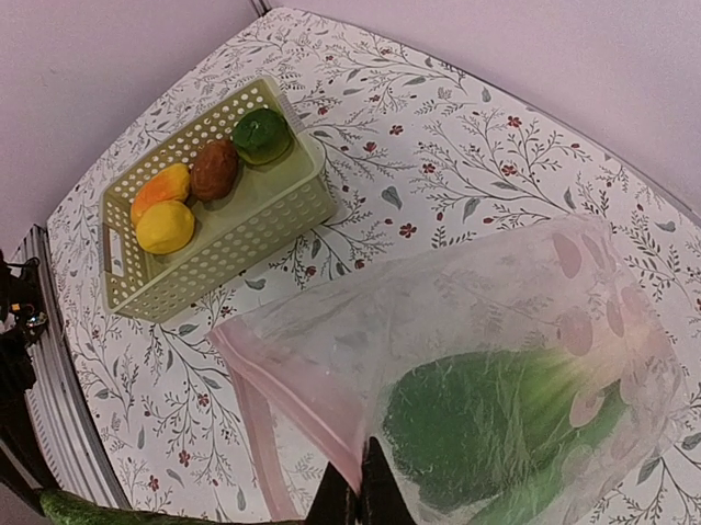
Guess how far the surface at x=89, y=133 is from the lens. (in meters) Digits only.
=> 0.636
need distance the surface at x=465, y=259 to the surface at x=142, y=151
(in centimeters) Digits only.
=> 58.5
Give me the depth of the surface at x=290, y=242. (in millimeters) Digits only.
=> 416
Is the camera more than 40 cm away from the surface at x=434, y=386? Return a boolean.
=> False
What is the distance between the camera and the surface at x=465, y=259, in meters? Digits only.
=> 0.347
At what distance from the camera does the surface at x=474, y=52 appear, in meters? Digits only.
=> 0.429
